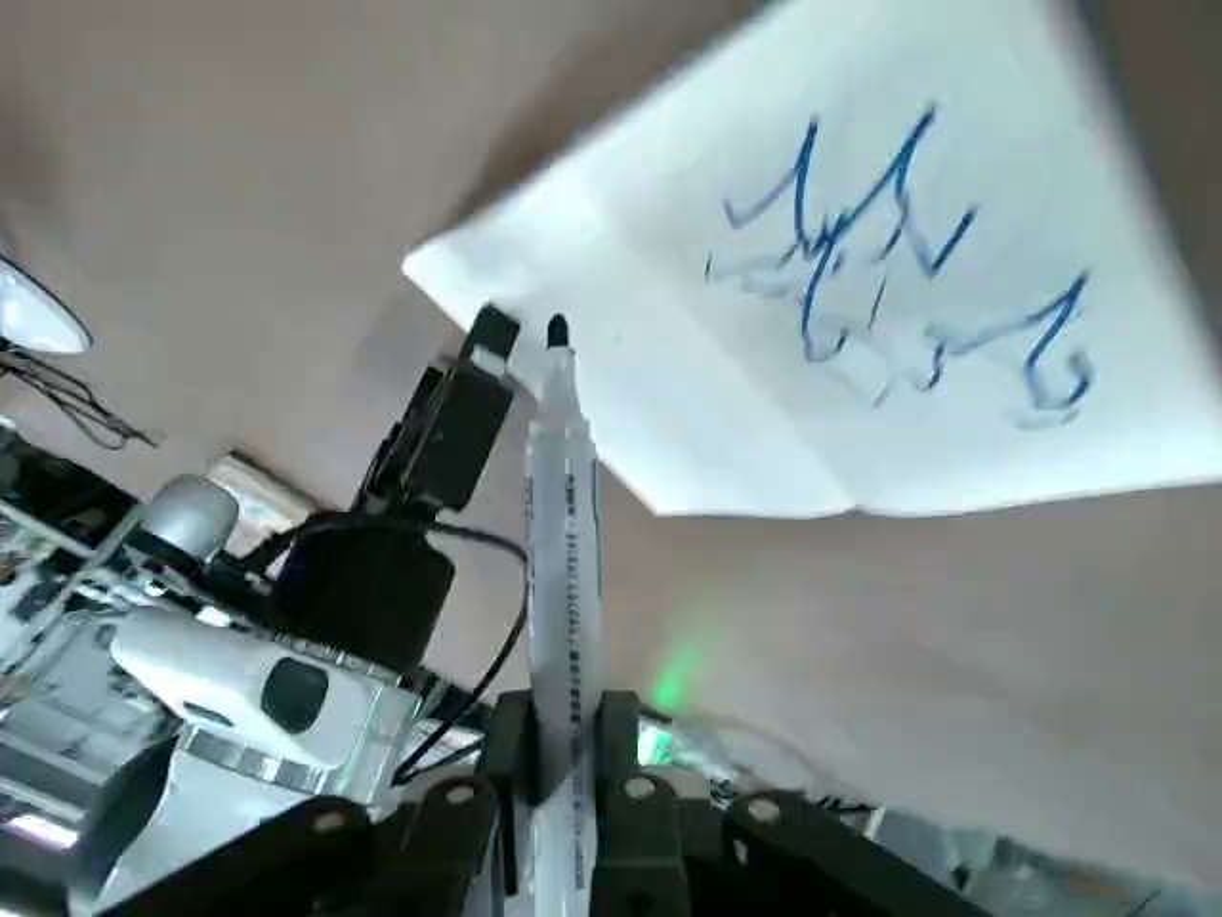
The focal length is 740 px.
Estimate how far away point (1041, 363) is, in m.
0.243
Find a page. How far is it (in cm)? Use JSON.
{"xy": [863, 266], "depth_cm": 24.2}
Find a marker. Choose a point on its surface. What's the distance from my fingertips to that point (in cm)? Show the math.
Where the fingertips would meet: pixel (572, 721), depth ≈ 15.6 cm
Marker: pixel (562, 501), depth ≈ 14.3 cm
Forward = object depth - fingertip depth = 14.3 - 15.6 = -1.3 cm
Right of the fingertips ≈ -0.1 cm
Down from the fingertips ≈ -4.7 cm
Straight-line distance = √(forward² + right² + down²) = √((-1.3)² + (-0.1)² + (-4.7)²) = 4.9 cm
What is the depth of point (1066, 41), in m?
0.170
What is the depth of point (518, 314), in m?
0.351
